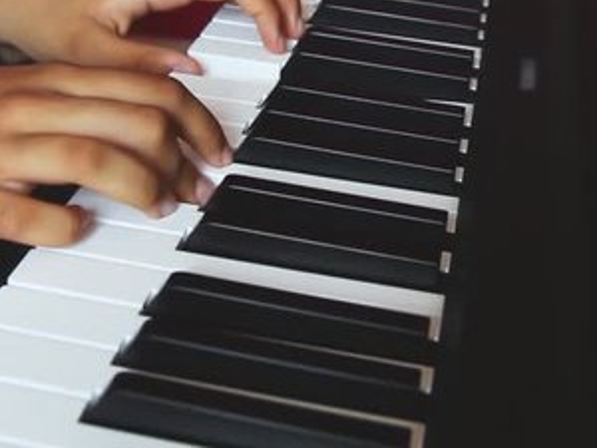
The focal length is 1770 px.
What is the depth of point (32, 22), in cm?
78.9
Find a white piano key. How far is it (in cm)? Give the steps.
Location: (233, 271)
Edges: (18, 267), (440, 307)
Size in the image = sqrt((440 - 18)**2 + (307 - 267)**2) = 424 px
Real size ~ 14.0 cm
Distance = focal length * real size / size in the image = 1770 * 14.0 / 424 = 58.4 cm
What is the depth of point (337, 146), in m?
0.651
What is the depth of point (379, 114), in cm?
67.5
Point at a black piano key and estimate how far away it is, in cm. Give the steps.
Location: (277, 369)
Edges: (126, 345), (424, 397)
Size in the image = sqrt((424 - 126)**2 + (397 - 345)**2) = 303 px
Real size ~ 9.2 cm
Distance = focal length * real size / size in the image = 1770 * 9.2 / 303 = 53.7 cm
